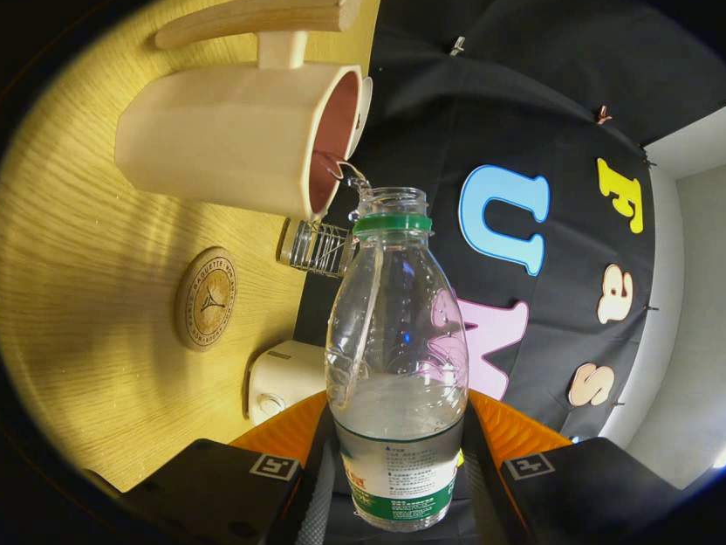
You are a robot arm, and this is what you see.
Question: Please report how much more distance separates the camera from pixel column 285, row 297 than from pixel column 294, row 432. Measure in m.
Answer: The gap is 0.349 meters.

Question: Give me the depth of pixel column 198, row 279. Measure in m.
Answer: 0.200 meters or so.

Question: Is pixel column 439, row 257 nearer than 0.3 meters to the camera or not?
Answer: No.

